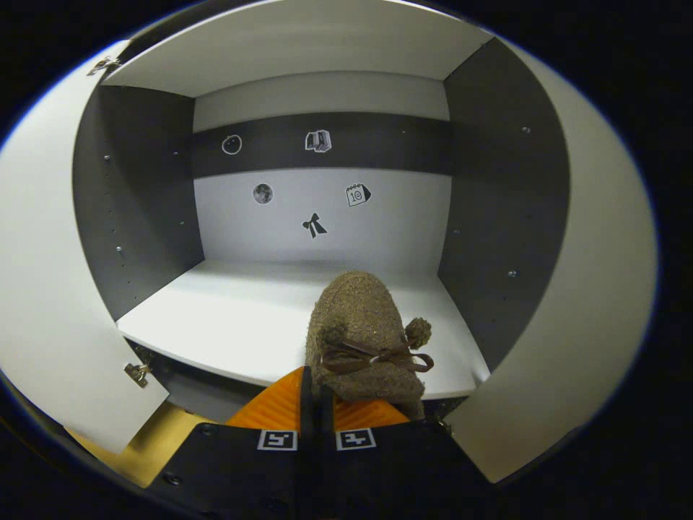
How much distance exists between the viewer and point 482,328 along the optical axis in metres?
0.23

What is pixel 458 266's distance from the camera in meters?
0.33

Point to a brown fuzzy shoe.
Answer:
(363, 326)

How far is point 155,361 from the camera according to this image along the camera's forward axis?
0.825ft

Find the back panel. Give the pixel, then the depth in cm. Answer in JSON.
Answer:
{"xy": [318, 209], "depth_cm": 40.0}

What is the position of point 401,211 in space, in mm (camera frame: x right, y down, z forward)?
(97, -96, 388)

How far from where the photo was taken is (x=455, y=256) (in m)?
0.34

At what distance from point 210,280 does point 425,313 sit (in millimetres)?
364

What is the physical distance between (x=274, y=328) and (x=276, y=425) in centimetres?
19.7

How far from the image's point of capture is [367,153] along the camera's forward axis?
35.3cm

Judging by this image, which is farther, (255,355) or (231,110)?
(231,110)

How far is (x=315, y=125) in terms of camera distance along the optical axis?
33.7 centimetres

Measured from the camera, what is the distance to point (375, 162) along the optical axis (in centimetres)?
35.8

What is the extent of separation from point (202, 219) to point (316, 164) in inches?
11.08

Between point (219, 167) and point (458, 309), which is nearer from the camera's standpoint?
point (458, 309)

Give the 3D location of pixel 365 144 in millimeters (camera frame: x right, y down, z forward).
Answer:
(39, -222, 347)

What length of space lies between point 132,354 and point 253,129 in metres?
0.49

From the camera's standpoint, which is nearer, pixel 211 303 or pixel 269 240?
pixel 211 303

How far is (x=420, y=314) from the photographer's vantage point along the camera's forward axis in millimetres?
296
